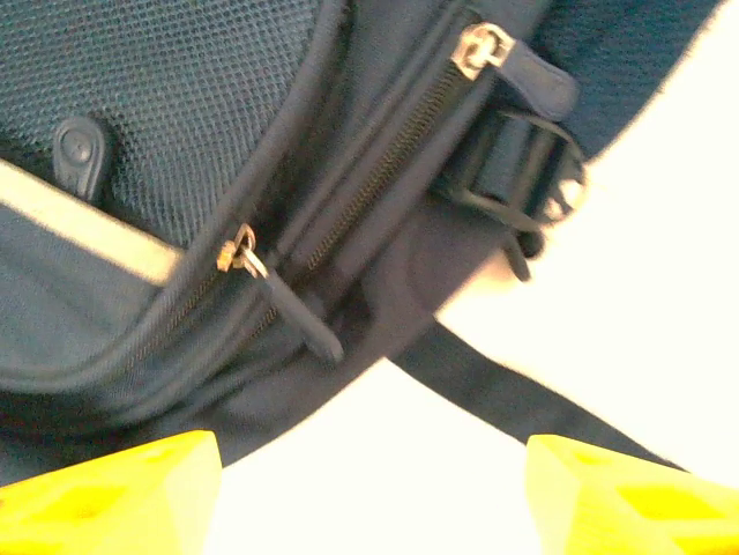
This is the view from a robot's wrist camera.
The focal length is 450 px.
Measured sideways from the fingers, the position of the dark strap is 5.6 centimetres to the right.
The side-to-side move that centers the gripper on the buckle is 4.2 centimetres to the right.
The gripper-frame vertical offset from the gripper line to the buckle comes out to 4.2 centimetres up.
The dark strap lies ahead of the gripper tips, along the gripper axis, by 6.7 centimetres.
